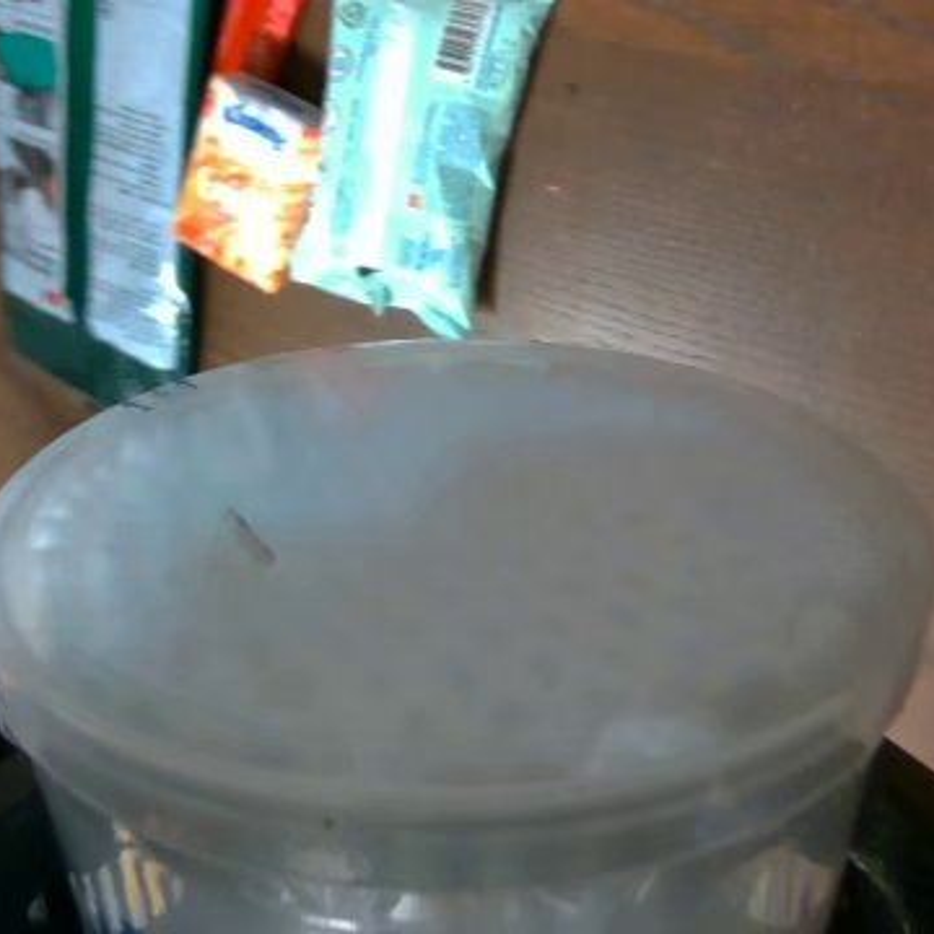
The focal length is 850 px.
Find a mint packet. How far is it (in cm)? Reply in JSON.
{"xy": [431, 55], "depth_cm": 29.2}
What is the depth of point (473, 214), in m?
0.313
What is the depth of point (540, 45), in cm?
29.8
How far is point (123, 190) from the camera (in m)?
0.380
